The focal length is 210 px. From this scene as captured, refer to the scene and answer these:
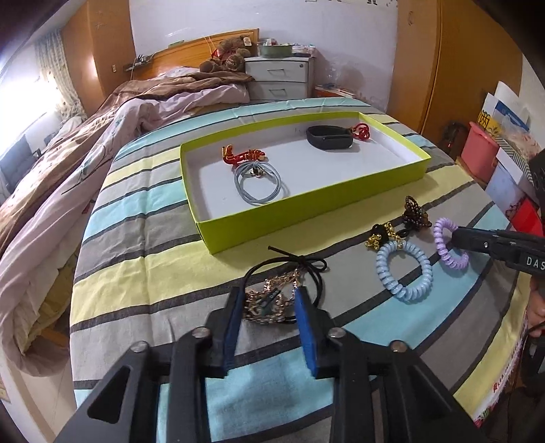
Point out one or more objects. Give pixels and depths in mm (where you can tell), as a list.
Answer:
- bed (102, 119)
- dark bead bracelet (416, 213)
- black cord (273, 293)
- light blue coil hair tie (404, 271)
- lime-green tray (308, 213): 168 mm
- red bracelet (243, 156)

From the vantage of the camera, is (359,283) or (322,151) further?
(322,151)

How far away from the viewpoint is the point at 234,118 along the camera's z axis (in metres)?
0.333

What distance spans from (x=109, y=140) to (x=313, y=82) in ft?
4.279

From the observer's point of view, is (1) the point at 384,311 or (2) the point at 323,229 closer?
(1) the point at 384,311

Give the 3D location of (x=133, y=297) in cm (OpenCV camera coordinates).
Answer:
(-10.5, 4.5, 13.1)

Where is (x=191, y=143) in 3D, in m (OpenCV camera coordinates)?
(-0.096, -0.115, 0.222)

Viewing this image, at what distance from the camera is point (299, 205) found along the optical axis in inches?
6.11

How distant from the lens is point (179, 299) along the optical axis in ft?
0.442

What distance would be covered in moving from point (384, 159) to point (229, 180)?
0.673 ft

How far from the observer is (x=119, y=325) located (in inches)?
4.54

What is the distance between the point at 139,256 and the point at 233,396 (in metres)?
0.132

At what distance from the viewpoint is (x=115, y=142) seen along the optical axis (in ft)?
1.498

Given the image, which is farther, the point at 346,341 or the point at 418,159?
the point at 418,159

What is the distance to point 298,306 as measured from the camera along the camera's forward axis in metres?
0.105

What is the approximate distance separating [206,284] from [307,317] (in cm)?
8.1

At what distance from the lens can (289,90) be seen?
1.060 m

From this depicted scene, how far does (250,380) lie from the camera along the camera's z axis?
0.102m
